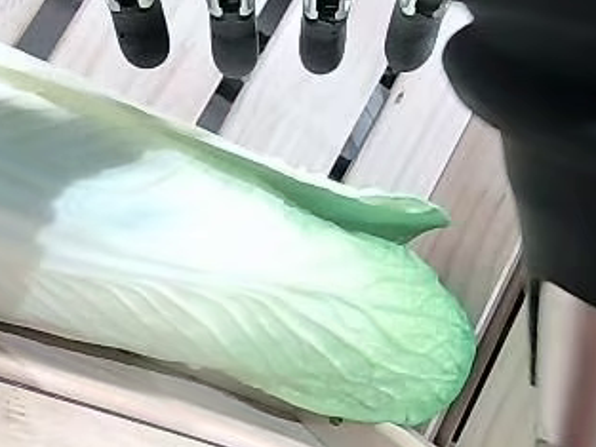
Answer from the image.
- Depth-wise, pixel (12,82) or pixel (570,337): which comes first? Reply in plain English.
- The nearer to the camera, of pixel (12,82) and pixel (570,337), is pixel (570,337).
- Compared with pixel (115,46), is pixel (385,101) closer to the camera?
- no
- Need depth of pixel (313,59) from the camera. Reply in plain English.
- The camera is separated from pixel (313,59) by 16.9 centimetres.
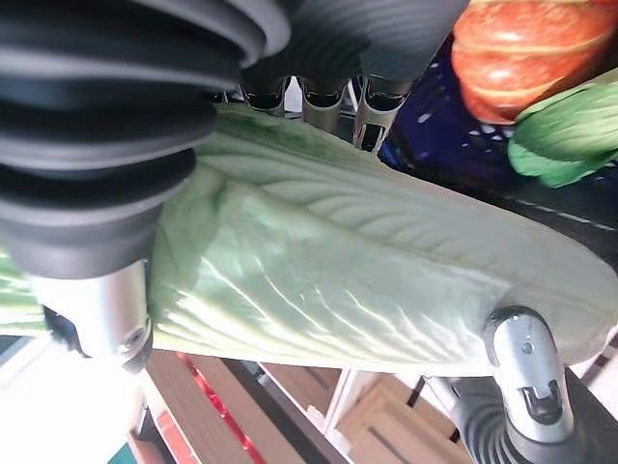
- Depth-wise, pixel (577,20) or pixel (318,449): which comes first? Reply in plain English.
- The nearer to the camera, of pixel (577,20) and pixel (318,449), is pixel (577,20).
- Compared with pixel (532,368), is pixel (124,312) closer to the camera?
- yes
- Need depth of pixel (311,41) from the camera. Reply in plain English.
- The camera is separated from pixel (311,41) by 7.5 centimetres.
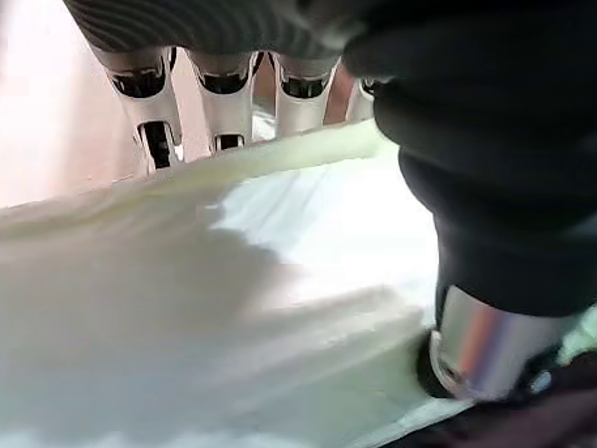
- Depth-wise, pixel (224,361) or pixel (474,257): which comes first? Reply in plain English.
- The nearer to the camera, of pixel (224,361) and pixel (474,257), is pixel (474,257).
- Need depth of pixel (136,192) from the camera. Reply in plain English.
- The camera is separated from pixel (136,192) by 10.5 centimetres.
